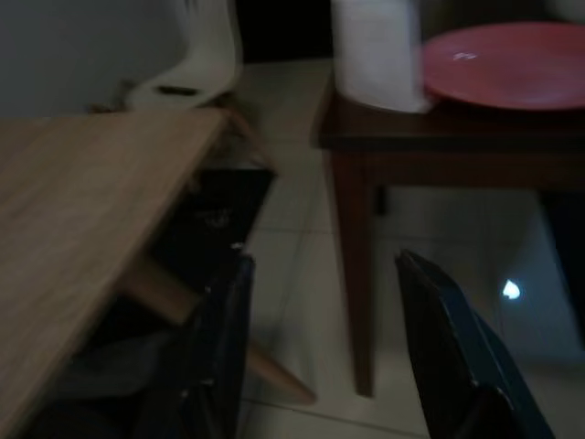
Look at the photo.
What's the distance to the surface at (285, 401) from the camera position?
Roughly 87.0 centimetres.
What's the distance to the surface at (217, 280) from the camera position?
Roughly 9.0 centimetres.
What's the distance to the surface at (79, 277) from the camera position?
Roughly 32.3 centimetres.
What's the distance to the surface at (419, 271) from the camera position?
Roughly 9.3 centimetres.
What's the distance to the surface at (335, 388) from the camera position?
Roughly 85.7 centimetres.
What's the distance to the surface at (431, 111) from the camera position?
Roughly 38.0 centimetres.
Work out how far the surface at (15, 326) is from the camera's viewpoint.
It's 29.9 centimetres away.
